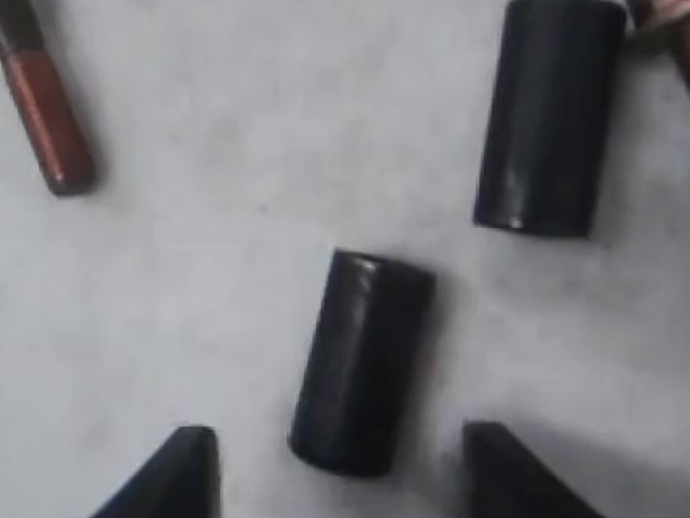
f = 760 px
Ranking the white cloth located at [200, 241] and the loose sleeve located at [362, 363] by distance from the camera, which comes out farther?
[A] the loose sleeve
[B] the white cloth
B
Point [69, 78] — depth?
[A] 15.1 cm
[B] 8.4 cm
A
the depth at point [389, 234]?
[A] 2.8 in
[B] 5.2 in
B
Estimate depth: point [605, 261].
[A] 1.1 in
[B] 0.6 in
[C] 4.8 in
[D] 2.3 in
C
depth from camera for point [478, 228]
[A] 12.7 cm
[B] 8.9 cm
A
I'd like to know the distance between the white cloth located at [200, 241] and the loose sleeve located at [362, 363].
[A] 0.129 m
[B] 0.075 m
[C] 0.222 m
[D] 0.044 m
D
